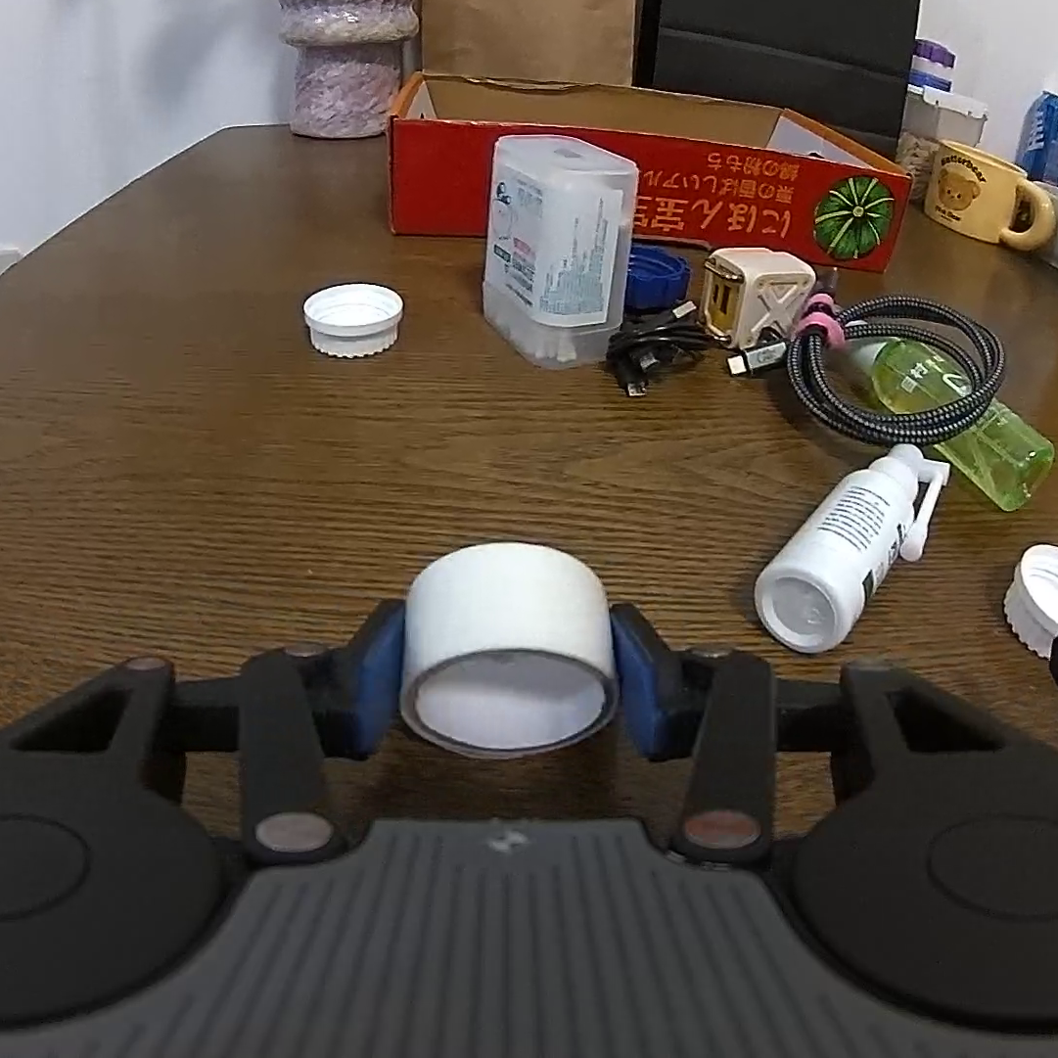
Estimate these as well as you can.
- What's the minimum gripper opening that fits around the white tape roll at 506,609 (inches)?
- 1.5 inches
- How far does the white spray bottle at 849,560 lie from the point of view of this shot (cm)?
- 17.1 centimeters
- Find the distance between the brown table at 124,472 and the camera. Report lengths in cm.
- 22.3 centimeters
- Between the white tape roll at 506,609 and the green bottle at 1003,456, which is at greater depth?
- The green bottle
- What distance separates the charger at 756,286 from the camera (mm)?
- 298 millimeters
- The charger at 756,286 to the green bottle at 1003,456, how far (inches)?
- 5.0 inches
